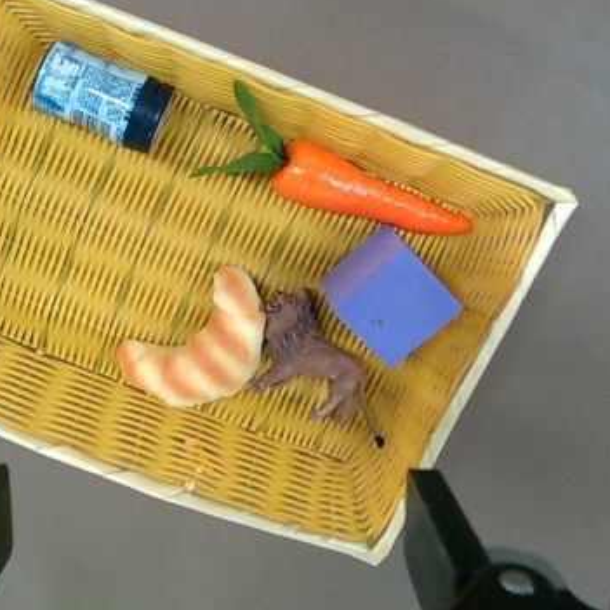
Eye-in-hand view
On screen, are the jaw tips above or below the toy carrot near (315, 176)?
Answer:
Below.
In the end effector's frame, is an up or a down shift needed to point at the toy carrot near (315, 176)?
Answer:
up
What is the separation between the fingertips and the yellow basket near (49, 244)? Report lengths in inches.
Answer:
13.9
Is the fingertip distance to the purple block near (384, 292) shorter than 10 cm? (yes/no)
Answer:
No.
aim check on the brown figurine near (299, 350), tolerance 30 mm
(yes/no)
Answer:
No.
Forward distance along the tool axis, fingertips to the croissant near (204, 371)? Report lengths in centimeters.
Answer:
29.9
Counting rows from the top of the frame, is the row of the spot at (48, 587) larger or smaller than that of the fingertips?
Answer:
Larger.
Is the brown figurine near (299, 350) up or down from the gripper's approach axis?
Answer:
down
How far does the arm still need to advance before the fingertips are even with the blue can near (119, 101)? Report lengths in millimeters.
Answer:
258
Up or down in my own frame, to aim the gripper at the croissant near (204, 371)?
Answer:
down
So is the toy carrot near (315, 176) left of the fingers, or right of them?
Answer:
right
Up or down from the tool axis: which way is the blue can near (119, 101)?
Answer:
up
